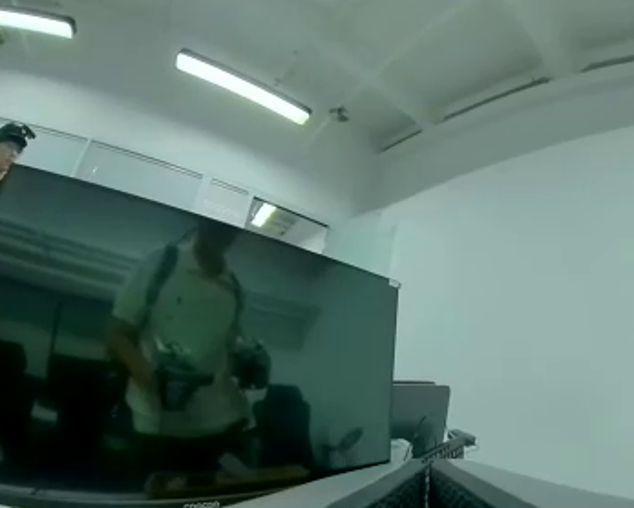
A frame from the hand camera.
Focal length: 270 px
1. For my depth test, please say which of the spot at pixel 523,401 and the spot at pixel 422,254 is the farther object.
The spot at pixel 422,254
2. how far is it the spot at pixel 231,165 to the spot at pixel 485,139
2.38 m
3. How far off is the spot at pixel 485,139 from whoever took this picture?
2.16 m
4. Depth check: is the spot at pixel 207,225 in front of the spot at pixel 435,161 from the camera's point of view? (Y/N)
Y
5. From the camera's point of view, is the spot at pixel 231,165 more than 6 m away? (Y/N)
N
6. please estimate depth for the spot at pixel 494,86
2.23 m
